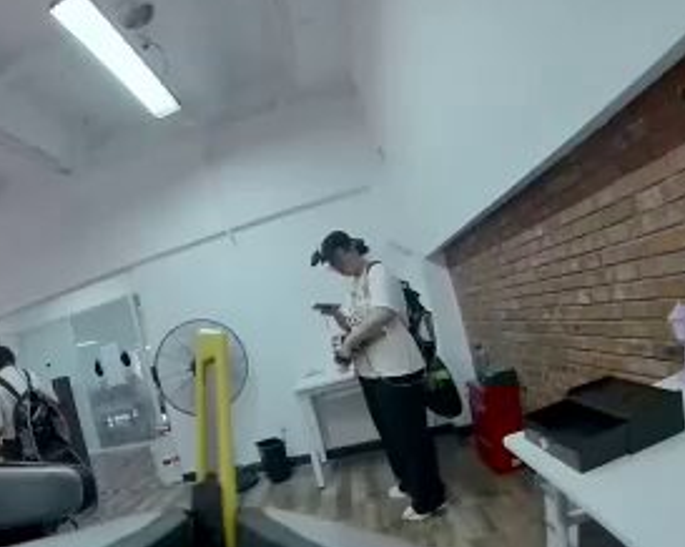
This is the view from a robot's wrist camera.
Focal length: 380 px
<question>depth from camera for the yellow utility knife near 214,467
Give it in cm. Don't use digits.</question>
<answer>Ten centimetres.</answer>
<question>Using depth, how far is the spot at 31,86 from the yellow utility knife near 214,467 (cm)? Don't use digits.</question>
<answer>Three hundred twenty-seven centimetres.</answer>
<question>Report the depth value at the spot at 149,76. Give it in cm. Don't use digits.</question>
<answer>One hundred ninety-six centimetres.</answer>
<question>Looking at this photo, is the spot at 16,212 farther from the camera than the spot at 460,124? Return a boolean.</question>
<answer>True</answer>
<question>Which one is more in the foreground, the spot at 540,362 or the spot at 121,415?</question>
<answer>The spot at 540,362.</answer>
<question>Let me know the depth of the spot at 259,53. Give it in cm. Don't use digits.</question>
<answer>Two hundred seventy-four centimetres.</answer>
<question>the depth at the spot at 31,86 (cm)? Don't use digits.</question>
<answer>Two hundred five centimetres.</answer>
